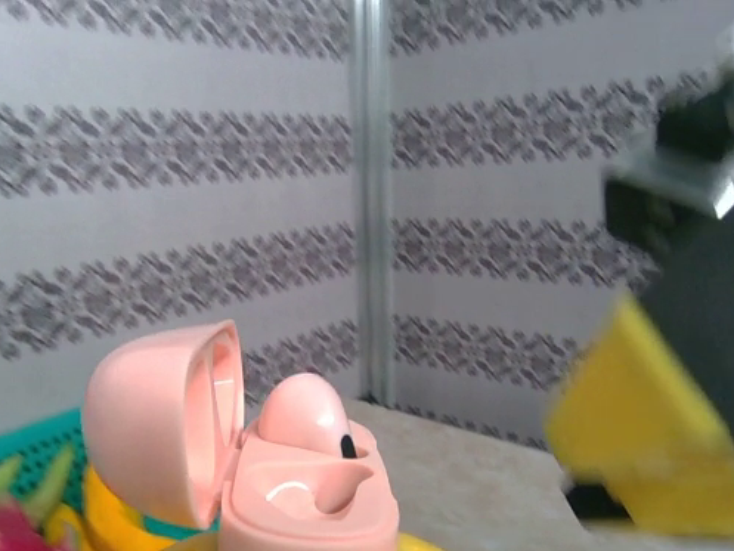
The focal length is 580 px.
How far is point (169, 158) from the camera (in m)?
0.577
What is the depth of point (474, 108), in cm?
66.8
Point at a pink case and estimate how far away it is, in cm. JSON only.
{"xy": [307, 548], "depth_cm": 5.7}
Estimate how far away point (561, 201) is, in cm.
63.0
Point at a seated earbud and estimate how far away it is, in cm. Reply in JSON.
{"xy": [303, 415], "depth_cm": 8.4}
